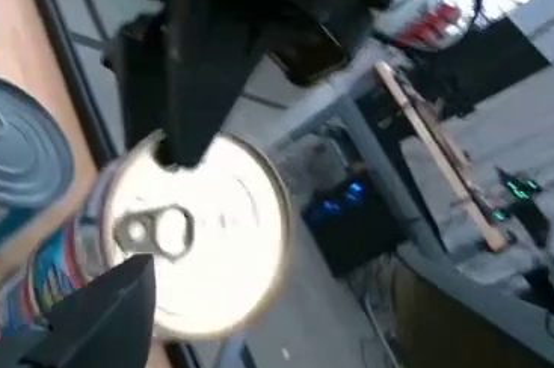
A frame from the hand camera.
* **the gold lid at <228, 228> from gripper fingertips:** 10.2 centimetres
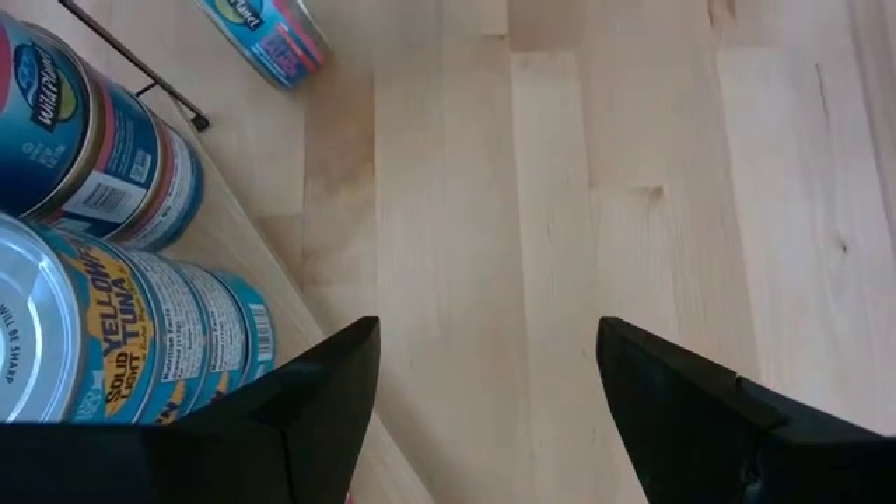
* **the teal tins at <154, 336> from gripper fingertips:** 10.9 centimetres
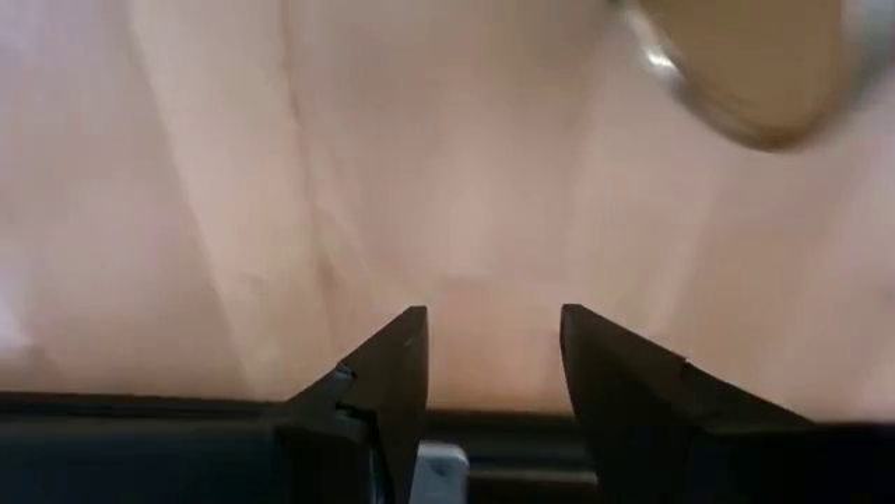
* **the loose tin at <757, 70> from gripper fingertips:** 11.1 centimetres
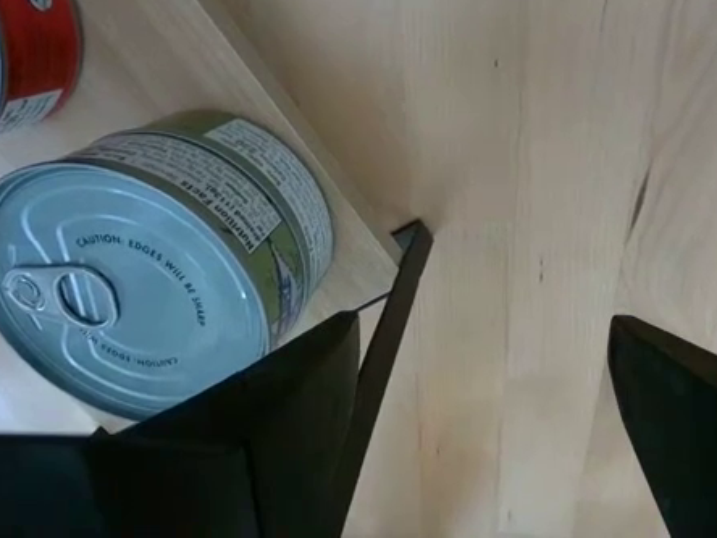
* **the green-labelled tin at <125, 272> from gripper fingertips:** 10.1 centimetres
